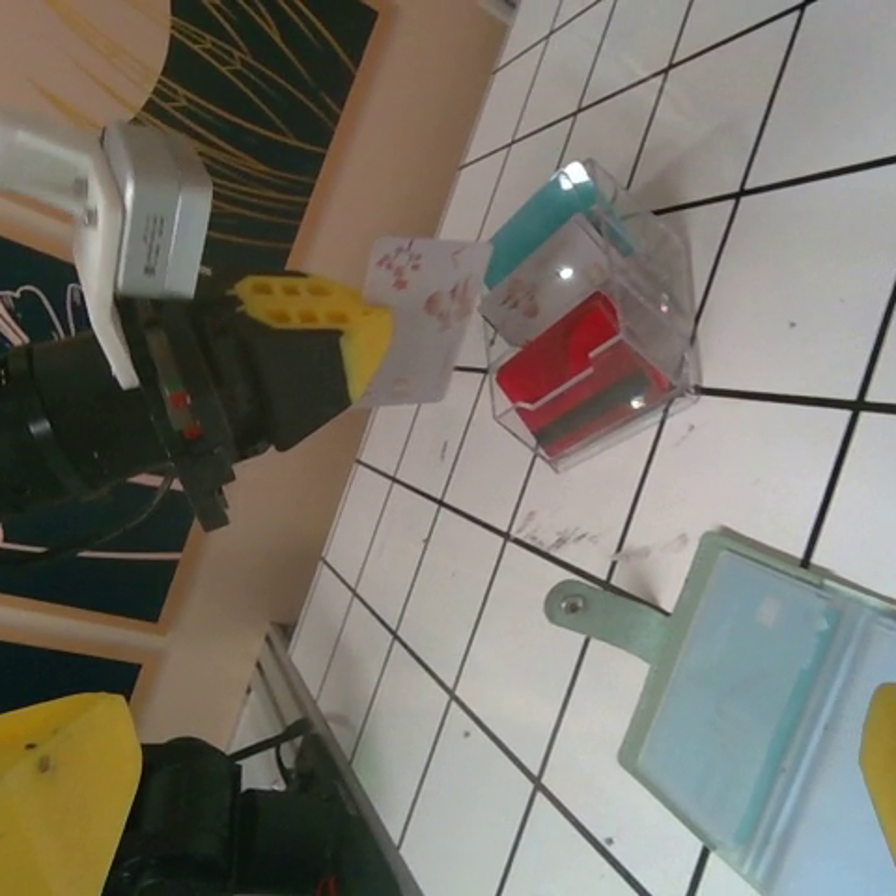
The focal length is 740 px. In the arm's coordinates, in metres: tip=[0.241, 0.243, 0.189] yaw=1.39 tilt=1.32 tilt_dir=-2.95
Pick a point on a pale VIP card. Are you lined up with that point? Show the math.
Pale VIP card: pixel (426, 279)
Where the gripper would land if it went straight down: right of the image
Error right in the image ~ -0.093 m
Error up in the image ~ 0.210 m
Image right, in the arm's axes = (cos(yaw), sin(yaw)) = (cos(1.39), sin(1.39)) = (0.180, 0.984)
Image up, in the arm's axes = (-sin(yaw), cos(yaw)) = (-0.984, 0.180)
Move = error right * image right + error up * image up = -0.093 * (0.180, 0.984) + 0.210 * (-0.984, 0.180) = (-0.223, -0.054) m
New position = tip + move = (0.241, 0.243) + (-0.223, -0.054) = (0.018, 0.189) m
Distance to move = sqrt((-0.223)**2 + (-0.054)**2) = 0.229 m
Lined up (within 0.02 m)? 0.229 >= 0.02, so no
